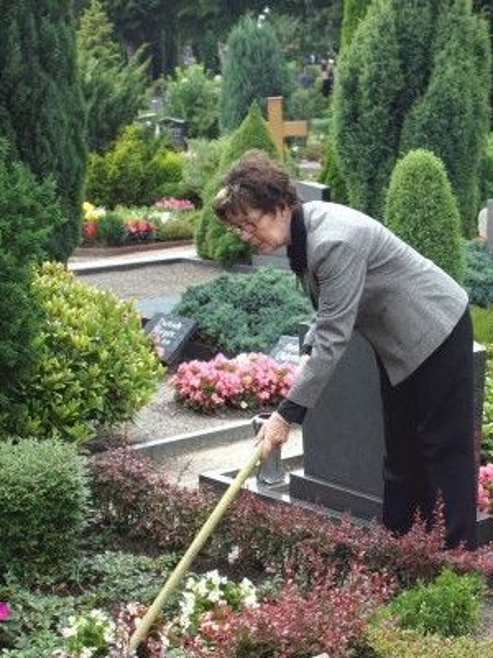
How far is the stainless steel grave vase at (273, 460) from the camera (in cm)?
839.1
